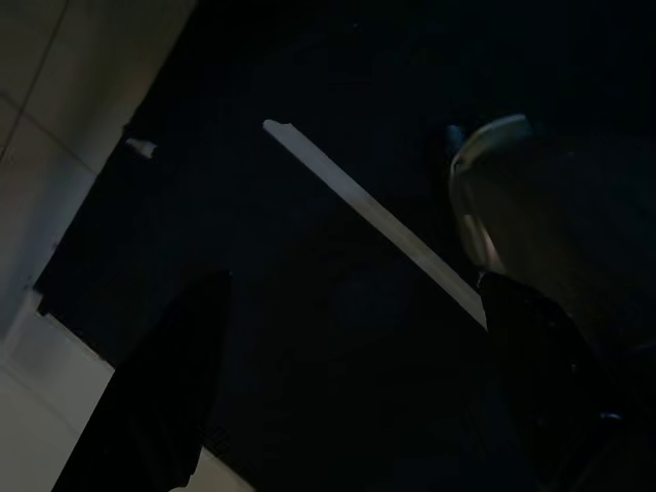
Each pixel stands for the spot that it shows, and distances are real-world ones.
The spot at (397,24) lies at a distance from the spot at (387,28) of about 1.1 centimeters.
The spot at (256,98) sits 49.9 centimeters from the camera.
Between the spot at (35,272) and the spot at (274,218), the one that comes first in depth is the spot at (274,218).
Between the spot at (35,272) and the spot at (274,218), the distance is 40.3 centimeters.
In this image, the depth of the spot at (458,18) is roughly 45.1 centimeters.
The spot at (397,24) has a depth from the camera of 45.7 centimeters.
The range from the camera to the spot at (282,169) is 51.1 centimeters.
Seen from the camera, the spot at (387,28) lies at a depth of 45.9 centimeters.
